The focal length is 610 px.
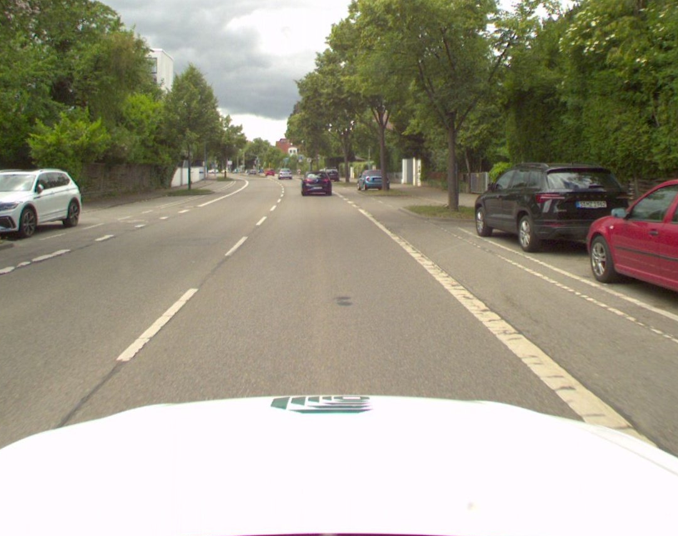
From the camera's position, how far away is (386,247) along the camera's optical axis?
11916mm

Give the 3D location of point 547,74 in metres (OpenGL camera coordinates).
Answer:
(6.41, 5.90, -18.23)

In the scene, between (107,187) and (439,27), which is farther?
(107,187)

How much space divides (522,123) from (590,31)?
6952mm

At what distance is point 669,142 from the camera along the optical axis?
13.1 metres

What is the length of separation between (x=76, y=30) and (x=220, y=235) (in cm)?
548

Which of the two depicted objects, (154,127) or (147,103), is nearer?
(154,127)

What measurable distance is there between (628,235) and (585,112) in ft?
32.8

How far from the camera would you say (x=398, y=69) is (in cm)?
1878

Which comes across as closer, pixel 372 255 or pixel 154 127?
pixel 372 255

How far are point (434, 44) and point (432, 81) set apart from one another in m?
4.56

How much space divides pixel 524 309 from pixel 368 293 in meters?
1.85

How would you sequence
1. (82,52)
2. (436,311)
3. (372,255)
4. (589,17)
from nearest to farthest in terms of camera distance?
(436,311), (372,255), (589,17), (82,52)

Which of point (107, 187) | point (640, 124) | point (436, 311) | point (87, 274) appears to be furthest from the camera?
point (107, 187)

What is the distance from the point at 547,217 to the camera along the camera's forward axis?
10.5m

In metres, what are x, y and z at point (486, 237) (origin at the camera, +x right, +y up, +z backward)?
(3.23, 0.72, -13.55)

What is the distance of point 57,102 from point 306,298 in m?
28.1

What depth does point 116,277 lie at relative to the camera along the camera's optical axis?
8864 millimetres

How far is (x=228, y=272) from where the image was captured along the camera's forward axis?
30.0 feet

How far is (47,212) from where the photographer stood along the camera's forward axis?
15411 mm

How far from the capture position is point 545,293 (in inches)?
296

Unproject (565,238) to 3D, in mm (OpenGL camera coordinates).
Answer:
(3948, 557, -10854)

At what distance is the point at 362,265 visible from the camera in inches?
387
